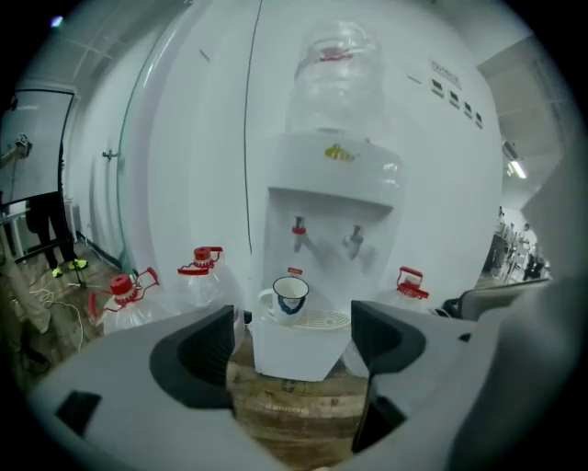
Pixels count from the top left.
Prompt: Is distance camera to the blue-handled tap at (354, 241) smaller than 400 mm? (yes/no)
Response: yes

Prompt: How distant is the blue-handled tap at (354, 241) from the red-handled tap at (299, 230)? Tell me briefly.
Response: Just about 102 mm.

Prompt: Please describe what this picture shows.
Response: A gripper's two dark-tipped jaws are positioned in front of a white water dispenser with a mug on its drip tray, with clear plastic bottles with red caps and handles standing on either side.

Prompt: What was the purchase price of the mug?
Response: The photo cannot show that.

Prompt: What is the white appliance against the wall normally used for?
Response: It is normally used for dispensing drinking water.

